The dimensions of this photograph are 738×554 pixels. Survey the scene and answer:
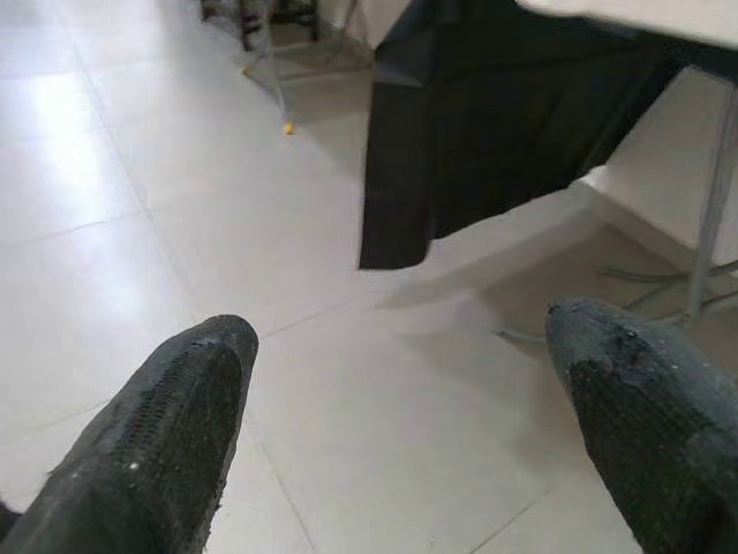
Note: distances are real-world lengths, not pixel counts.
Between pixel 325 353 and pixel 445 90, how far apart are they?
0.540m

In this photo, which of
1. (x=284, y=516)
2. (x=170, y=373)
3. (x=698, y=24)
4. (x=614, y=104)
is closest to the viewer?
(x=170, y=373)

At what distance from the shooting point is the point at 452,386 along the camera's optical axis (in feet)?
3.045

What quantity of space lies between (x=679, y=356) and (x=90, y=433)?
3.33 inches

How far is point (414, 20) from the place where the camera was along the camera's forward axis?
627mm

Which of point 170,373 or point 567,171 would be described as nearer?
point 170,373

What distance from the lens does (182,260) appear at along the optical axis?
1122 mm

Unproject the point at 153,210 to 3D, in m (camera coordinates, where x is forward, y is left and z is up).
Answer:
(1.252, 0.591, 0.178)

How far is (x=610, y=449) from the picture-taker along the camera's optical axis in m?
0.078

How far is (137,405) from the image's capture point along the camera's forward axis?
0.215 feet

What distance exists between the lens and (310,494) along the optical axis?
784 mm

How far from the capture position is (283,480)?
794mm

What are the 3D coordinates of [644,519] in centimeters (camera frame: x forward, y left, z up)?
(7.0, -4.0, -3.6)

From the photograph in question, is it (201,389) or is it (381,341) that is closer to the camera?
(201,389)

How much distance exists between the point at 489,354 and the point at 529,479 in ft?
0.825

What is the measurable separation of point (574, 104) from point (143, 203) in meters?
1.090

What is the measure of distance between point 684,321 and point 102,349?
106.0 cm

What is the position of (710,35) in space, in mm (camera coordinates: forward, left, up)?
(314, -222, 161)

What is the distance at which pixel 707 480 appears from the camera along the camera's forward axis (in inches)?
2.36

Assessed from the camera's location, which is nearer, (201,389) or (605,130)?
(201,389)

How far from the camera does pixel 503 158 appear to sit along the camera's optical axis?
0.937 m

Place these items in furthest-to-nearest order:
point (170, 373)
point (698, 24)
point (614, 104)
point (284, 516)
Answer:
point (614, 104) → point (284, 516) → point (698, 24) → point (170, 373)

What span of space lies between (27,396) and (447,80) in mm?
909
